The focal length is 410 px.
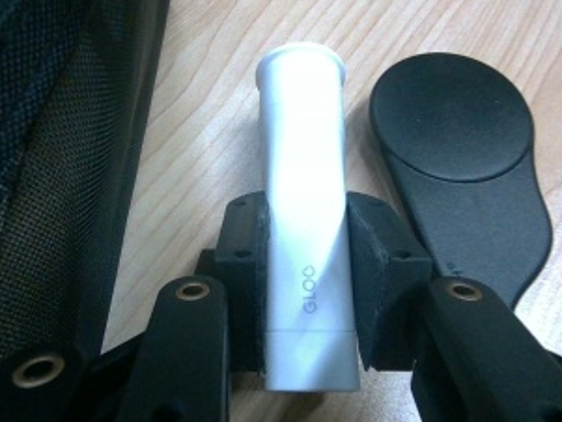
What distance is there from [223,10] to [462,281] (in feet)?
0.476

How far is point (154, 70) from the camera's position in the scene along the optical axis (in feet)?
0.487

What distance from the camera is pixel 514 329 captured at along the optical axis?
0.063 meters

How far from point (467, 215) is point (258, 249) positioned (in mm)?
62

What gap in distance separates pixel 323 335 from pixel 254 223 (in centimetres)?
2.8

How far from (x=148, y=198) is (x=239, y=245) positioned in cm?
5.9

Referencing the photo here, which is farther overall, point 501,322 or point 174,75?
point 174,75

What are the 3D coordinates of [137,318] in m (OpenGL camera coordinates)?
(-0.040, -0.030, -0.111)

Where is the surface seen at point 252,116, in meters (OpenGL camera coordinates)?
(-0.010, 0.033, -0.142)

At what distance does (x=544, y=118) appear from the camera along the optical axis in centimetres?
14.2

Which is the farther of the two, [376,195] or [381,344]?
[376,195]

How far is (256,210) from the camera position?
93mm

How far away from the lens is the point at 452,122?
0.394 feet

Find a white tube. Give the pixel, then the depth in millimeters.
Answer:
(305,215), 91 millimeters

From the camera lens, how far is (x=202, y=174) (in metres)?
0.131

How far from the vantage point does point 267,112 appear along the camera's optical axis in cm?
10.0

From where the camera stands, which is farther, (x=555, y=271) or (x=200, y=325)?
(x=555, y=271)

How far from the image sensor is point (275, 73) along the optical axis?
3.94 inches
